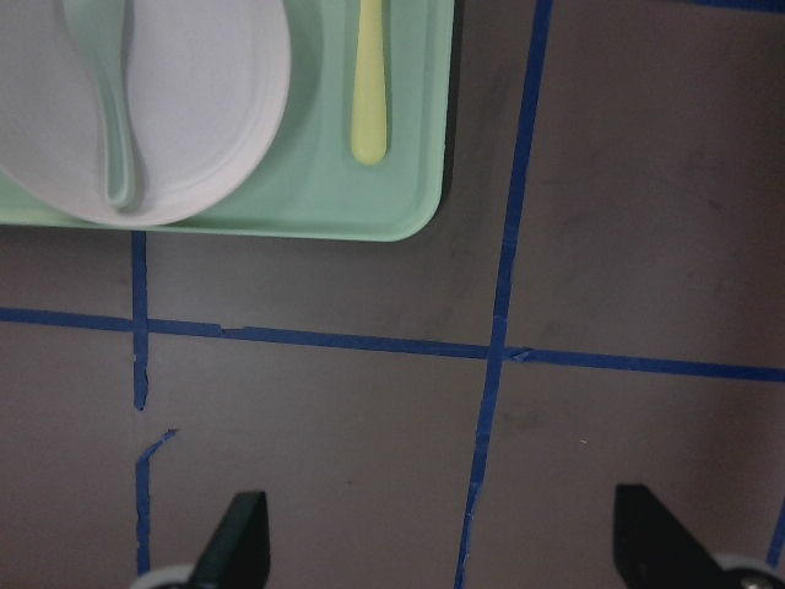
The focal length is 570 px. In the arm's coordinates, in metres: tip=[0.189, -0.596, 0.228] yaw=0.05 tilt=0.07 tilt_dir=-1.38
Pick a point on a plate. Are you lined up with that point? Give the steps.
Plate: at (209, 112)
Spot straight below the gripper: (411, 323)
Gap right in the picture ≈ -0.123 m
Gap up in the picture ≈ 0.140 m
Picture right, in the arm's axes = (cos(yaw), sin(yaw)) = (cos(0.05), sin(0.05)) = (0.999, 0.050)
Picture up, in the arm's axes = (-sin(yaw), cos(yaw)) = (-0.050, 0.999)
Move = gap right × picture right + gap up × picture up = -0.123 × (0.999, 0.050) + 0.140 × (-0.050, 0.999) = (-0.130, 0.134) m
New position = tip + move = (0.189, -0.596) + (-0.130, 0.134) = (0.059, -0.462) m
Length of the move = √((-0.130)² + 0.134²) = 0.187 m
Lined up (within 0.02 m)? 0.187 ≥ 0.02, so no
